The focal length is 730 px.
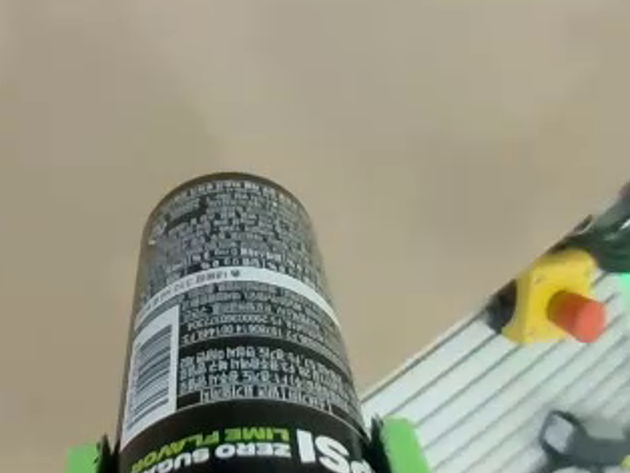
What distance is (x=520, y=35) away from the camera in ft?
1.450

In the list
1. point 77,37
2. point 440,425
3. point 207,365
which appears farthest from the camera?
point 440,425

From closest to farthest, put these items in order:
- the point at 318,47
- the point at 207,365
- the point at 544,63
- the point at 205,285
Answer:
1. the point at 207,365
2. the point at 205,285
3. the point at 318,47
4. the point at 544,63

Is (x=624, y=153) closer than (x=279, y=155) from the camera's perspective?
No

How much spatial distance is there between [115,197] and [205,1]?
11.3cm

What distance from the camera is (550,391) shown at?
0.720 metres

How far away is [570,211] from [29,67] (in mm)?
364

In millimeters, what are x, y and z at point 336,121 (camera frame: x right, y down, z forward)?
(13, -64, 405)

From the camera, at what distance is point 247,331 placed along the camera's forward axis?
13.6 centimetres

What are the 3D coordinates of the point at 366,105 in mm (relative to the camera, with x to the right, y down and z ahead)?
(30, -74, 410)

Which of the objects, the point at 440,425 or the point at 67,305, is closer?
the point at 67,305

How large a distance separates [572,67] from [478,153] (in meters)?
0.097

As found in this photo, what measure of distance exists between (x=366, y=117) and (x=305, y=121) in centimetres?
3.7

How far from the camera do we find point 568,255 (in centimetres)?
62.2

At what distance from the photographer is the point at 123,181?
36.6 centimetres

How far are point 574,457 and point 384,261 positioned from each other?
0.415 meters

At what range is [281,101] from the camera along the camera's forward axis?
15.35 inches

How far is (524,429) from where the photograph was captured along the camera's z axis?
719 mm

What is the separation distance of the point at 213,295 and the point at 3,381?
0.271 meters

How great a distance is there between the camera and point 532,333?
61.6 cm

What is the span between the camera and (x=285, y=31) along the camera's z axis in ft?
1.252

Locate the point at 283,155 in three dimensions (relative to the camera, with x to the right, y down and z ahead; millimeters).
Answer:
(-17, -44, 397)

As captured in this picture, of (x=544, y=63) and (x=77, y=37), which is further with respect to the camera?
(x=544, y=63)
